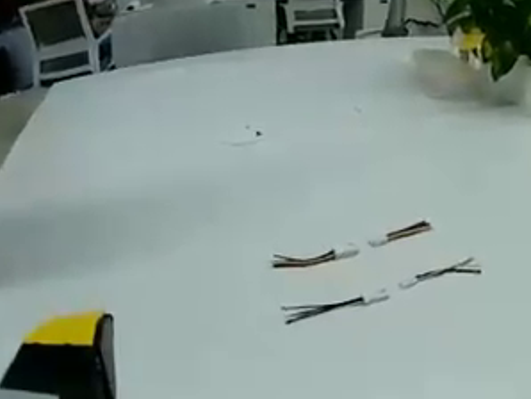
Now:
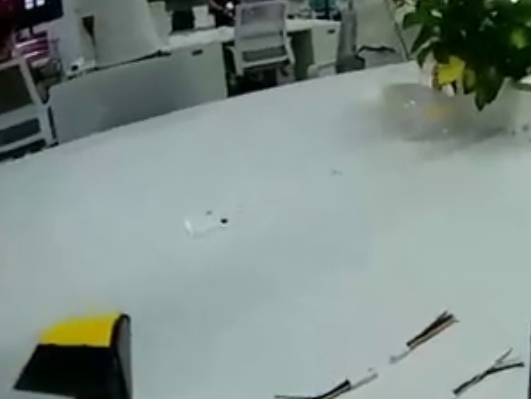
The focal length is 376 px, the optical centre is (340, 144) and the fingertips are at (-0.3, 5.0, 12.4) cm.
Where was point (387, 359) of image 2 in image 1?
[367, 242]
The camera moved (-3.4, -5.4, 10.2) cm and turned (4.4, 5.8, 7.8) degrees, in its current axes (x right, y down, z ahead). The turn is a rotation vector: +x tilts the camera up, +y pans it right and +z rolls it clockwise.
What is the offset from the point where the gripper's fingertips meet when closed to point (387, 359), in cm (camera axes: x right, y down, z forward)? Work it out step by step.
Match in image 1: (367, 242)
Lens distortion: too large to triangulate
Depth ≈ 29.5 cm
Right of the camera ≈ 4.2 cm
Down from the camera ≈ 19.2 cm
From the fingertips = (right, down, depth) − fingertips = (4.2, 19.2, 29.5) − (-0.3, 5.0, 12.4) = (4.5, 14.2, 17.1) cm
Would closing now pinch that exact spot? no
